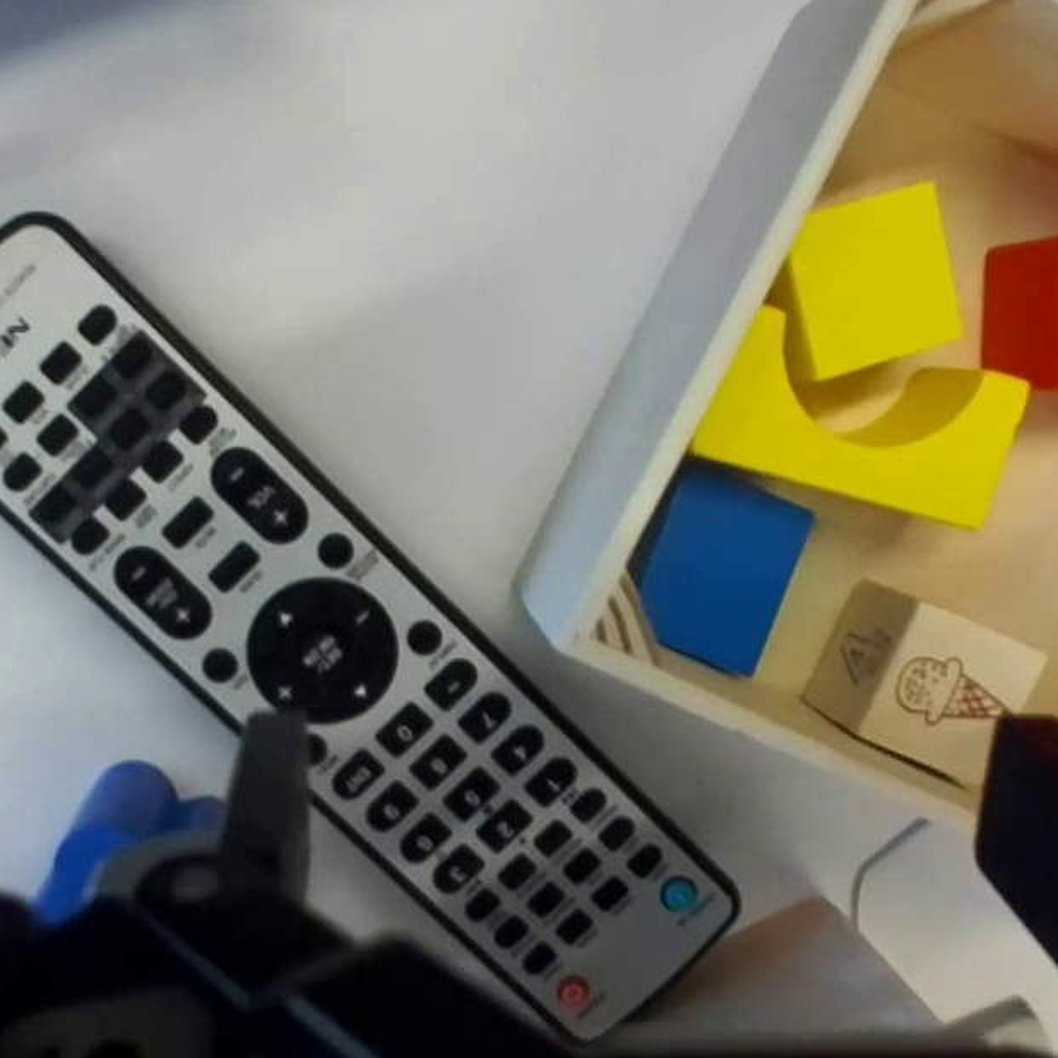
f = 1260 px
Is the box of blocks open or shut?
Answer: The box is open at the top.
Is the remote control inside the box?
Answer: No, the remote is lying outside the box.
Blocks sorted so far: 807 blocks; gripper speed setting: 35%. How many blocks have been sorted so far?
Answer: 807 blocks
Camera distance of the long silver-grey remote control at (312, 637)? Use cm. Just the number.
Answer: 24.3
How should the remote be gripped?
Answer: Across its narrow width, without pressing buttons.
